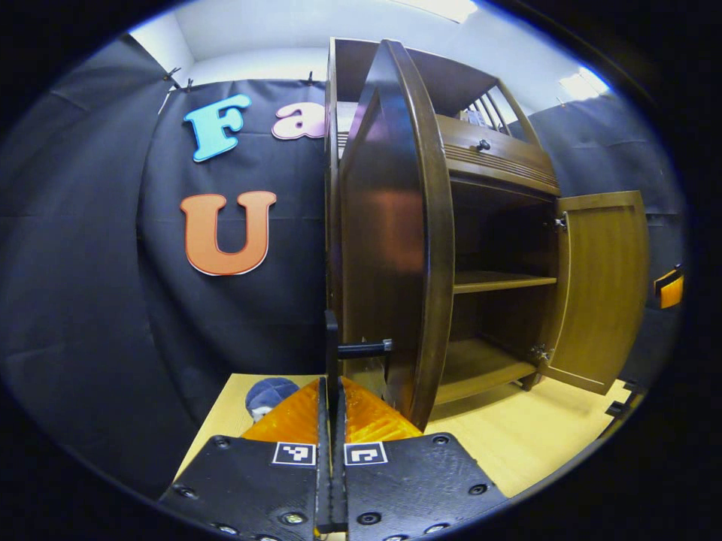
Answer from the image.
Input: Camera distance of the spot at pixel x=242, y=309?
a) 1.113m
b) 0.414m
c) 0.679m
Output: c
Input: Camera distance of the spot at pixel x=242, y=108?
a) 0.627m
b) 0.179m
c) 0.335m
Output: a
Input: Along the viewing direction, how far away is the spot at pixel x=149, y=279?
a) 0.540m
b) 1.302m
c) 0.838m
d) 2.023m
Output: a
